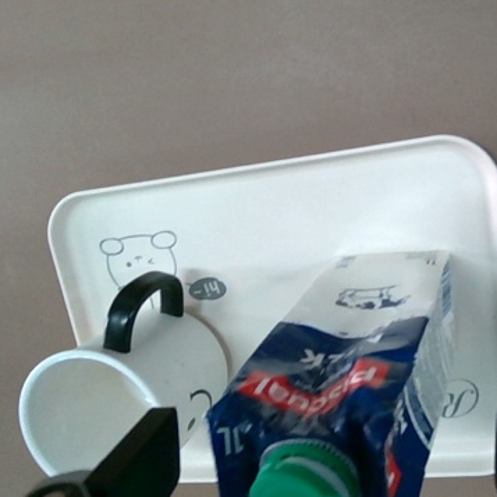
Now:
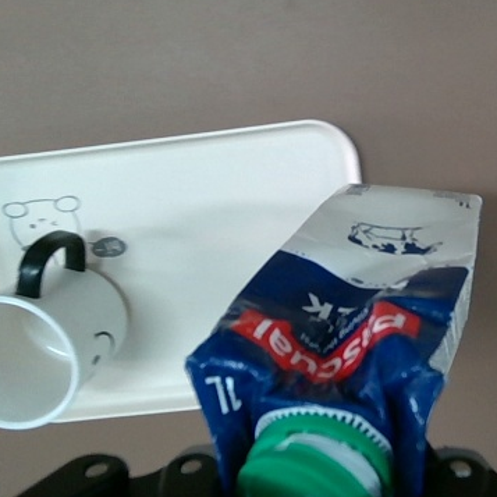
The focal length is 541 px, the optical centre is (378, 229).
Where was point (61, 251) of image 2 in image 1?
[157, 294]
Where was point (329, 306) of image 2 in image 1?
moved
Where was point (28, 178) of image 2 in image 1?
[124, 212]
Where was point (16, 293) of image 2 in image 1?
[103, 345]
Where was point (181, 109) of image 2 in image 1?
[288, 127]
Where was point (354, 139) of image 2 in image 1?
[495, 157]
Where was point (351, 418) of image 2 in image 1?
moved
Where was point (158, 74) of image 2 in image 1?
[262, 88]
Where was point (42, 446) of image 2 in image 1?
out of view
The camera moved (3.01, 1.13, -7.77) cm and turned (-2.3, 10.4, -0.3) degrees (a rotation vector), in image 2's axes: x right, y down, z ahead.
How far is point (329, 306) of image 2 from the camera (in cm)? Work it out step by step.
Match in image 1: it moved, so can't triangulate
Depth: about 13.0 cm
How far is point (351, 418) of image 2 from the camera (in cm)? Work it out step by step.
Match in image 1: it moved, so can't triangulate
Depth: about 9.9 cm
